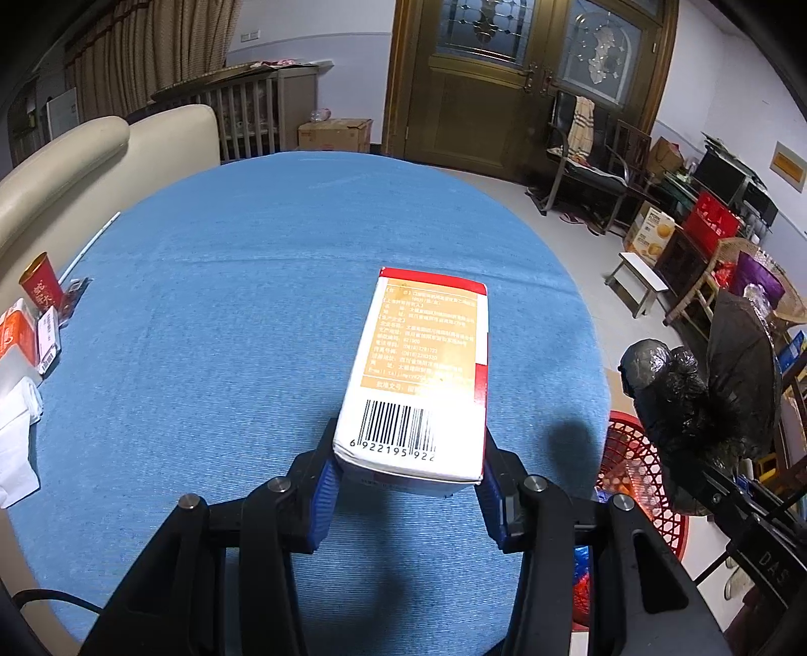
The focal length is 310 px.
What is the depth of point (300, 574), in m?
0.140
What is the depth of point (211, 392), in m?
0.206
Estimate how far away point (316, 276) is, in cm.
29.8
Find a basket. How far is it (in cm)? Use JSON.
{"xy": [626, 440], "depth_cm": 29.7}
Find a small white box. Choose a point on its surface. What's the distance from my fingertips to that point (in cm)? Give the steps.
Where the fingertips would meet: pixel (401, 428), depth ≈ 13.1 cm
Small white box: pixel (410, 429), depth ≈ 8.9 cm
Forward = object depth - fingertip depth = 8.9 - 13.1 = -4.2 cm
Right of the fingertips ≈ 0.3 cm
Down from the fingertips ≈ -1.1 cm
Distance = √(forward² + right² + down²) = √((-4.2)² + 0.3² + (-1.1)²) = 4.4 cm
